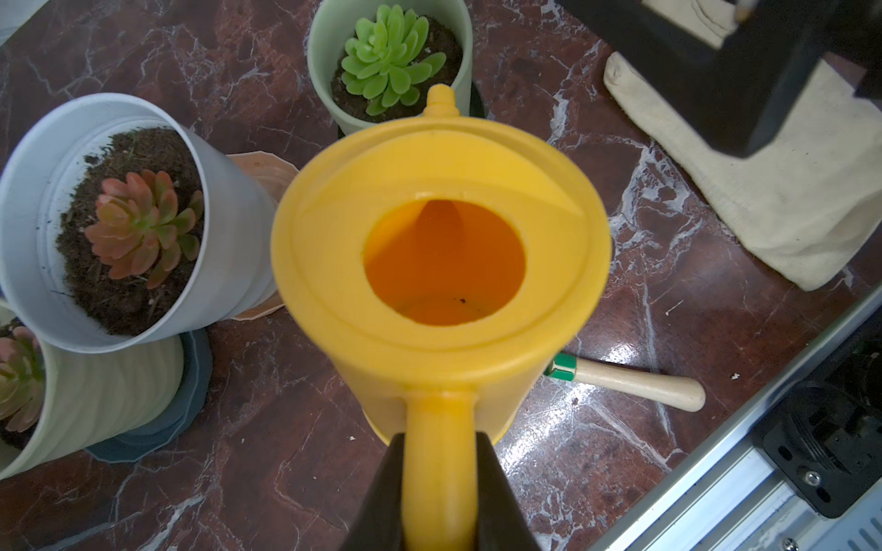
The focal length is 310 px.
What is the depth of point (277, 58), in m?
0.297
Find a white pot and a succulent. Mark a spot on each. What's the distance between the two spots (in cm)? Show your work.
White pot: at (231, 282), depth ≈ 18.4 cm
Succulent: at (381, 75), depth ≈ 19.4 cm
Gap across the image ≈ 15.0 cm
Depth gap = 19.4 − 18.4 = 1.0 cm
Straight-line distance = √(gap across the image² + depth gap²) = √(15.0² + 1.0²) = 15.0 cm
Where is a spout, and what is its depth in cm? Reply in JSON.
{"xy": [439, 100], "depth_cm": 10.6}
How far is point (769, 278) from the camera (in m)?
0.248
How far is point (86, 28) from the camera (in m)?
0.316
